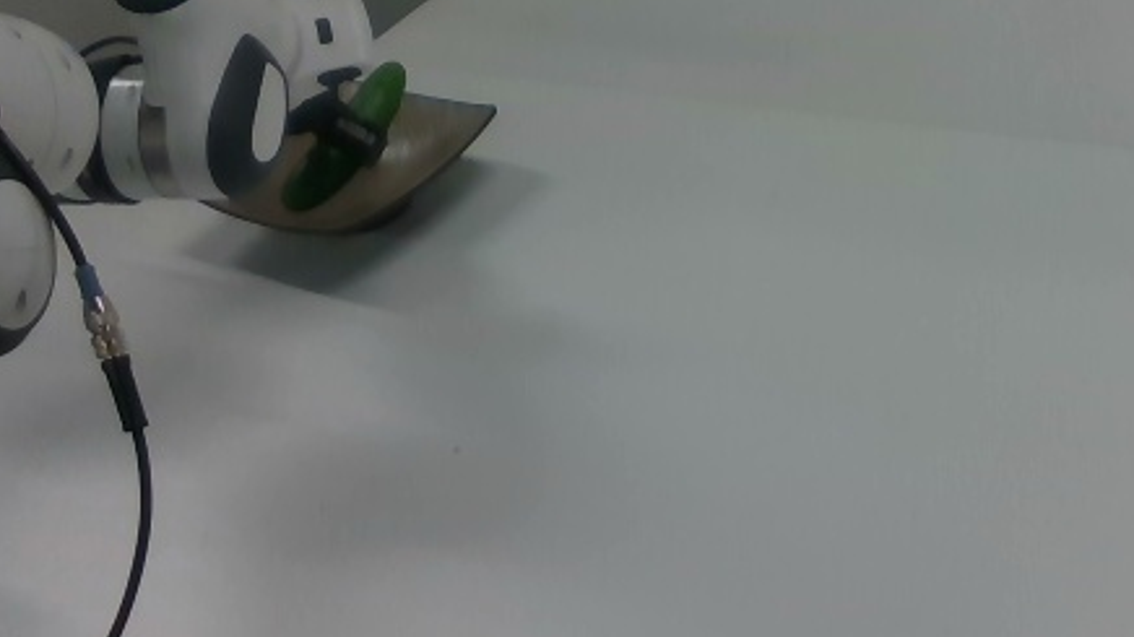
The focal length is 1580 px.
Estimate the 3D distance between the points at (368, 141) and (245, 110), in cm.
21.6
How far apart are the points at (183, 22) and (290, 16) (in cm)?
13.2
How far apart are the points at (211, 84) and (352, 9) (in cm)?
16.7
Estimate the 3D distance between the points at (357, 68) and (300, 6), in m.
0.065
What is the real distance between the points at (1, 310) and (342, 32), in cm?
53.1
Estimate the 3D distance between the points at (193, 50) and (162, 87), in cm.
3.2
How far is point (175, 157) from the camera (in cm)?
107.2
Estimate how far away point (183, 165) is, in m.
1.074
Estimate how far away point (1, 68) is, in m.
0.810
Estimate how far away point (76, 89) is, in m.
0.869
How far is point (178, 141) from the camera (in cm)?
106.8
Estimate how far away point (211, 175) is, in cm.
107.9
